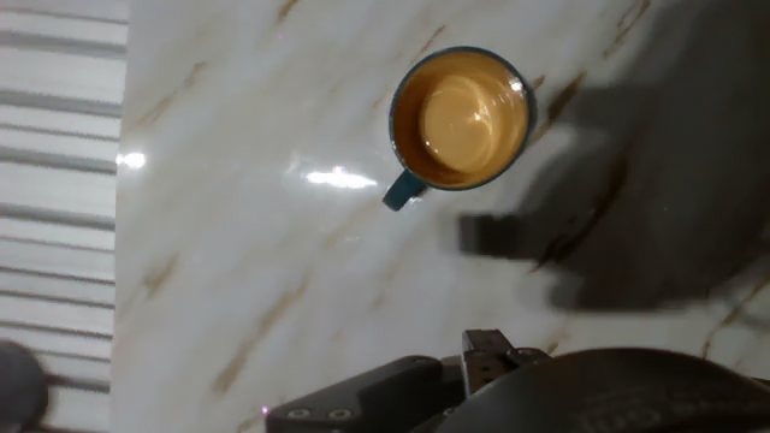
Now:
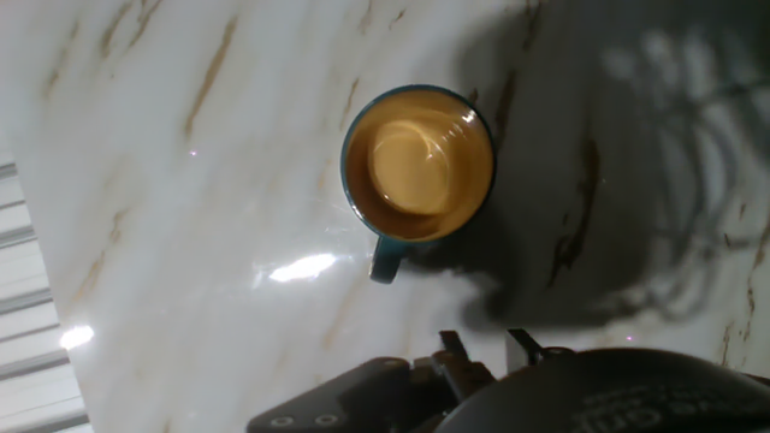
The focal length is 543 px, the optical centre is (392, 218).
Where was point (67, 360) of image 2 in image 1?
[115, 173]
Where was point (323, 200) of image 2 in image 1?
[371, 121]
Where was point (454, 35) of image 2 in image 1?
[543, 19]
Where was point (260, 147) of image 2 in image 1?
[335, 55]
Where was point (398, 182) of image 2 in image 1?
[441, 130]
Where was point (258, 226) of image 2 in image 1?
[308, 122]
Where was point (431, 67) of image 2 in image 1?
[512, 42]
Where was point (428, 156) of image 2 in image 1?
[476, 118]
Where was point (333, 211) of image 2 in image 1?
[376, 135]
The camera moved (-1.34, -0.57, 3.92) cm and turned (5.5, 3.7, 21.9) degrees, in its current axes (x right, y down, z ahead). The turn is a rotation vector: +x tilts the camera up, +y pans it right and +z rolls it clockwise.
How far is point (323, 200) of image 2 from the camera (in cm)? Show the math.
Same point in image 1: (371, 121)
Lens distortion: small
With the camera's turn undone = (371, 121) rotated by (-5.5, -3.7, -21.9) degrees = (312, 194)
Parallax in x = 312 - 323 = -11 px
Pixels from centre = 312 - 392 = -80 px
Depth = (focal length × move right - pixels from centre × move ahead) / parallax = (543 × (-1.34) - (-80) × 3.92) / (-11) = (-727.62 - (-313.6)) / (-11) = -414.02 / (-11) = 37.6 cm
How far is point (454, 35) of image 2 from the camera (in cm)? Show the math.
Same point in image 1: (543, 19)
Lens distortion: small
With the camera's turn undone = (543, 19) rotated by (-5.5, -3.7, -21.9) degrees = (431, 44)
Parallax in x = 431 - 454 = -23 px
Pixels from centre = 431 - 392 = 39 px
Depth = (focal length × move right - pixels from centre × move ahead) / parallax = (543 × (-1.34) - 39 × 3.92) / (-23) = (-727.62 - 152.88) / (-23) = -880.5 / (-23) = 38.3 cm
